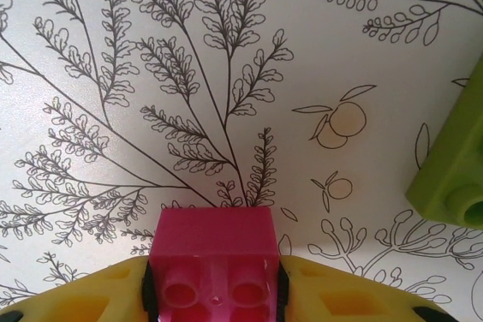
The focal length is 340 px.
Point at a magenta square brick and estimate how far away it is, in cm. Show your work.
Pixel: (213, 256)
Edge pixels: (154, 277), (277, 277)
Span in pixels = 277 - 154 = 123 px
True span ≈ 3.0 cm
Depth = focal length · true span / span in pixels = 340 · 3.0 / 123 = 8.3 cm
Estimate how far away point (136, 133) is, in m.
0.088
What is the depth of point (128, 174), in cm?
9.3
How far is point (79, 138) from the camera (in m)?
0.089
